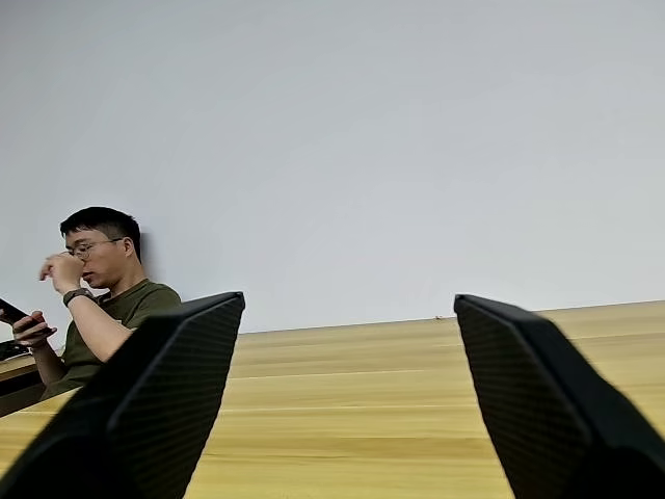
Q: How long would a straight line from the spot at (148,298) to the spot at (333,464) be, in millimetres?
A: Straight line: 779 mm.
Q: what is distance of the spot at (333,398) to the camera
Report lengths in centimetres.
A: Somewhere near 42.1 cm.
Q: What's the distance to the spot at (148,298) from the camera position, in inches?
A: The camera is 34.1 in from the spot at (148,298).
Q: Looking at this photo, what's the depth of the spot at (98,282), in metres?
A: That's 0.872 m.
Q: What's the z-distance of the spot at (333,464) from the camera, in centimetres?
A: It's roughly 29.0 cm from the lens.
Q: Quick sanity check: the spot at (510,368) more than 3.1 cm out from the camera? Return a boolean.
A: true
